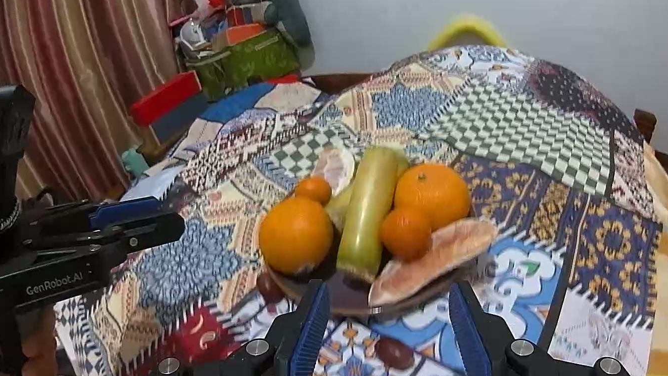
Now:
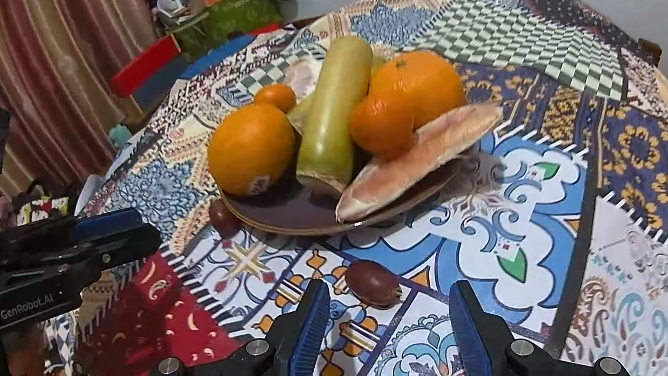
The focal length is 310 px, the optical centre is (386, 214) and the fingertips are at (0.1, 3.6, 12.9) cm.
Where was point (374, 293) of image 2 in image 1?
[395, 361]
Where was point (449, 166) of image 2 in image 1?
[454, 267]
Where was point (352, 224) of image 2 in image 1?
[379, 309]
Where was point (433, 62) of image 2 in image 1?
[447, 172]
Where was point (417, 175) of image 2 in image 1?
[430, 276]
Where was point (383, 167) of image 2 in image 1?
[404, 266]
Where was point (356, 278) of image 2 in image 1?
[382, 349]
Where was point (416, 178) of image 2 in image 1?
[429, 279]
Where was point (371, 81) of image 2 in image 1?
[396, 186]
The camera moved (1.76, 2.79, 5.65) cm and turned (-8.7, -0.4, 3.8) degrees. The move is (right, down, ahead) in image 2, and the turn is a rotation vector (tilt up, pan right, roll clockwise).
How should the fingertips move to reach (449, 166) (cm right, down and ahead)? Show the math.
In image 1: (454, 267)
Lens distortion: small
Corrected for the turn = (454, 267) rotated by (8.7, 0.4, -3.8) degrees = (457, 215)
Parallax in y = 215 − 166 = 49 px
Pixels from centre = 215 − 214 = 1 px
Depth = (focal length × move down − pixels from centre × move ahead) / parallax = (310 × 2.79 − 1 × 5.65) / 49 = (864.9 − 5.65) / 49 = 859.25 / 49 = 17.5 cm
Right of the camera = (x − centre x) × depth / focal length = (449 − 386) × 17.5 / 310 = 3.6 cm
Down from the camera = (y − centre y) × depth / focal length = (166 − 214) × 17.5 / 310 = -2.7 cm
From the fingertips = (right, down, depth) − fingertips = (3.6, -2.7, 17.5) − (0.1, 3.6, 12.9) = (3.5, -6.3, 4.6) cm
Is that point where the fingertips would close? no
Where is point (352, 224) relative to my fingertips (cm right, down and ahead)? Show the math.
In image 1: (379, 309)
Lens distortion: too large to triangulate
Depth by eye ≈ 15.4 cm
Right of the camera = (x − centre x) × depth / focal length = (352 − 386) × 15.4 / 310 = -1.7 cm
Down from the camera = (y − centre y) × depth / focal length = (224 − 214) × 15.4 / 310 = 0.5 cm
From the fingertips = (right, down, depth) − fingertips = (-1.7, 0.5, 15.4) − (0.1, 3.6, 12.9) = (-1.8, -3.1, 2.5) cm
Is that point where the fingertips would close? no
